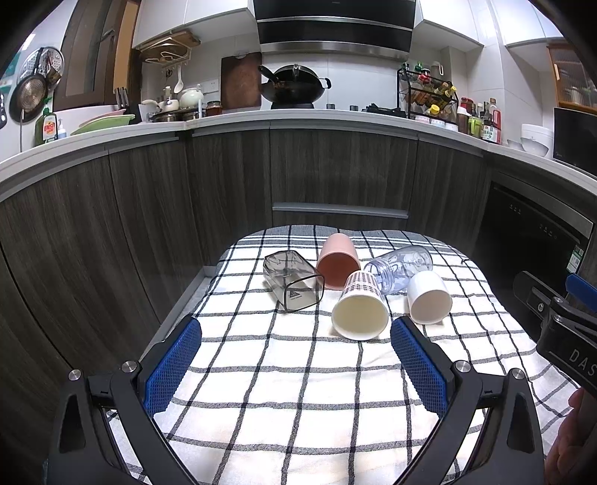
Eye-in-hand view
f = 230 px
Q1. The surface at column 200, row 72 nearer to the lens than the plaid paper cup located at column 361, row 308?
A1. No.

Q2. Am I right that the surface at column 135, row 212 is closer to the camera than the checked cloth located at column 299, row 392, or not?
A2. No.

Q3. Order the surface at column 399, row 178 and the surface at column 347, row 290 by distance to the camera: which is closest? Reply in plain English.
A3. That would be the surface at column 347, row 290.

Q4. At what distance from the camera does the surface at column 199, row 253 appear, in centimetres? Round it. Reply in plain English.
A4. It's about 111 centimetres away.

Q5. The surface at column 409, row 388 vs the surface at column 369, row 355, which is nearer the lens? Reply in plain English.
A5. the surface at column 409, row 388

